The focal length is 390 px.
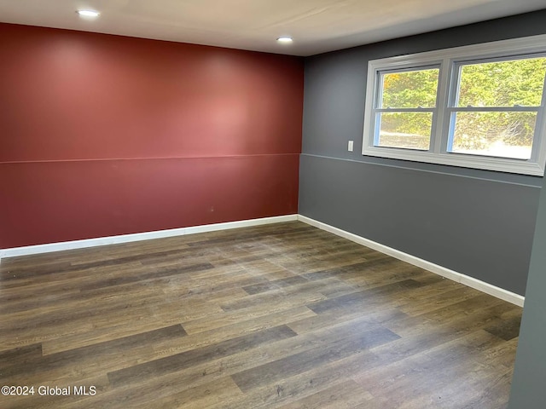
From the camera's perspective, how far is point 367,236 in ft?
15.2

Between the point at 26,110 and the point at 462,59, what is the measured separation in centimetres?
416

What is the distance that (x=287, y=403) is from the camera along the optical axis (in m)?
2.03

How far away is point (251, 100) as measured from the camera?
5152mm

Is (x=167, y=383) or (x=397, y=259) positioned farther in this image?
(x=397, y=259)

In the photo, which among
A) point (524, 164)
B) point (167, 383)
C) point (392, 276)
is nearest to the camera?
point (167, 383)

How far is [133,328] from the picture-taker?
2.72m

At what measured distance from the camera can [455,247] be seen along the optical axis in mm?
3662

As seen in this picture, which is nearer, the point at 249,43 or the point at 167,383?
the point at 167,383

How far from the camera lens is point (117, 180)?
4.46 metres

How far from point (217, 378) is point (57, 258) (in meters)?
2.63

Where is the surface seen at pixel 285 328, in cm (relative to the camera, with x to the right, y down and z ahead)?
(9, 87, 277)

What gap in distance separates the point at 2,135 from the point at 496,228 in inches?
183

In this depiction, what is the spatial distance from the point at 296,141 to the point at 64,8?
324 centimetres

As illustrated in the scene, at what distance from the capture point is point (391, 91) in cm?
434

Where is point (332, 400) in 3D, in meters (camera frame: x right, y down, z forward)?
(0.31, 1.02, 2.05)

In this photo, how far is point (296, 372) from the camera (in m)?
2.28

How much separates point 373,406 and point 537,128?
96.0 inches

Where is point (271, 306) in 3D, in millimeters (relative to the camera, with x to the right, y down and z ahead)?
(-10, 798, 3092)

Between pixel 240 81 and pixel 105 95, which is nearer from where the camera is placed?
pixel 105 95

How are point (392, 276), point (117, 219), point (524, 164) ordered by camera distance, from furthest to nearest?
1. point (117, 219)
2. point (392, 276)
3. point (524, 164)

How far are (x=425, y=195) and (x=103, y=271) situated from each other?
10.4 ft

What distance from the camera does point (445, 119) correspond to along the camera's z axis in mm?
3703
